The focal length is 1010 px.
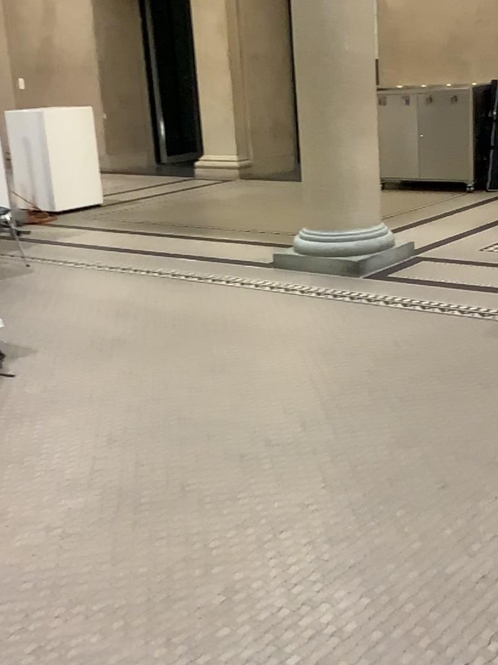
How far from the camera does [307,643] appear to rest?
262 centimetres

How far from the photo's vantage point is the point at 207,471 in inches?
147

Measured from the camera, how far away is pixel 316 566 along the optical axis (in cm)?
299

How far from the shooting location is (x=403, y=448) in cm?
379

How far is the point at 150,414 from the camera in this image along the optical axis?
4321mm

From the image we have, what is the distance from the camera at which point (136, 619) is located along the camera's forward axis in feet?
9.18

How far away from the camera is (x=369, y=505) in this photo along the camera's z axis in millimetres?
3356
